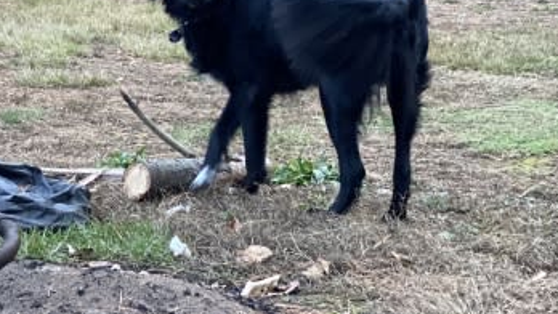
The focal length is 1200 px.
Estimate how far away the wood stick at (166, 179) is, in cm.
510.5
